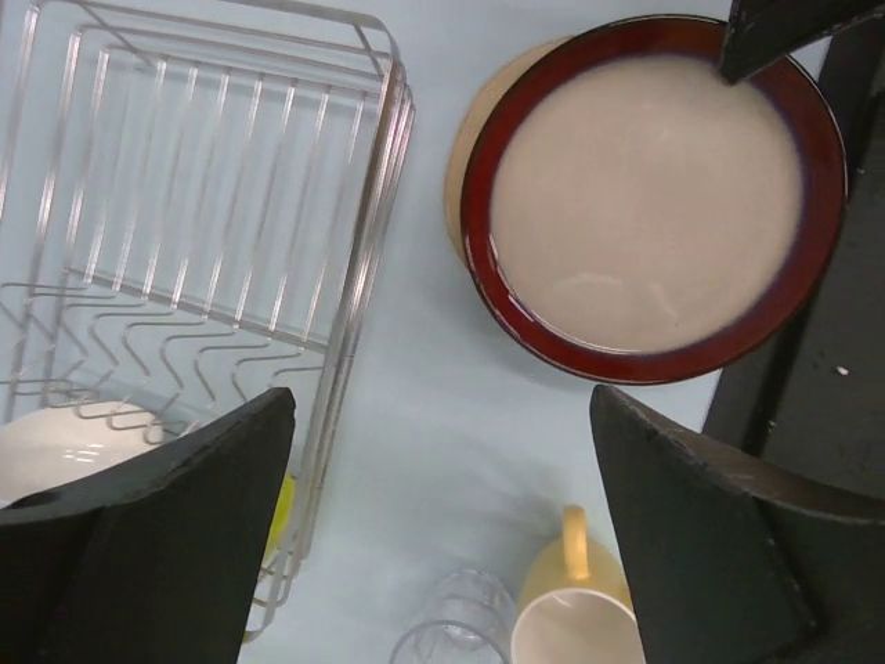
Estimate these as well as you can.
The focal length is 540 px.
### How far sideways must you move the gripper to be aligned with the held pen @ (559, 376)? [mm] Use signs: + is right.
Not in frame

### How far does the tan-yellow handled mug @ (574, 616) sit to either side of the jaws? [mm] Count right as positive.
81

